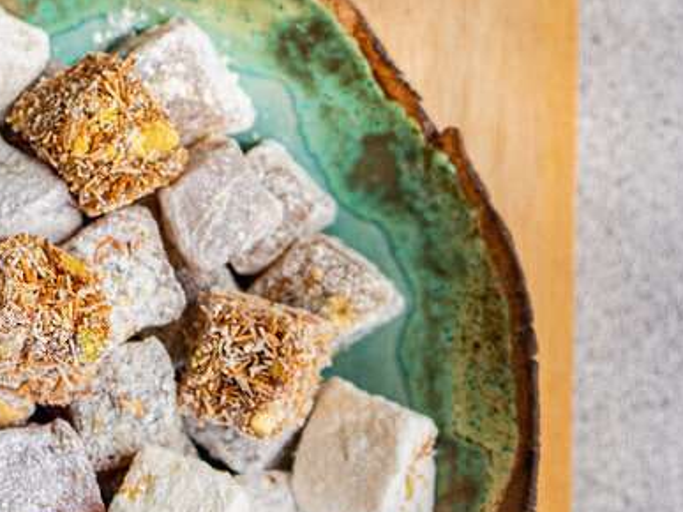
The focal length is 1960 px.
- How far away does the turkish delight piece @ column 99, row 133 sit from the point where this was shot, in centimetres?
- The camera is 36.7 centimetres from the turkish delight piece @ column 99, row 133.
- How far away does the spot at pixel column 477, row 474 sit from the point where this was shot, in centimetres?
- The camera is 38.1 centimetres from the spot at pixel column 477, row 474.
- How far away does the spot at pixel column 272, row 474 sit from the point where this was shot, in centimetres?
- The camera is 38.4 centimetres from the spot at pixel column 272, row 474.
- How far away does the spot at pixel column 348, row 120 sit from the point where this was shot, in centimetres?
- The camera is 39.2 centimetres from the spot at pixel column 348, row 120.
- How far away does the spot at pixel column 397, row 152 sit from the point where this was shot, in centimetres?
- The camera is 38.9 centimetres from the spot at pixel column 397, row 152.
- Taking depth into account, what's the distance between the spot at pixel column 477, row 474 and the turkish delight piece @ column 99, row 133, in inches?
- 4.0 inches
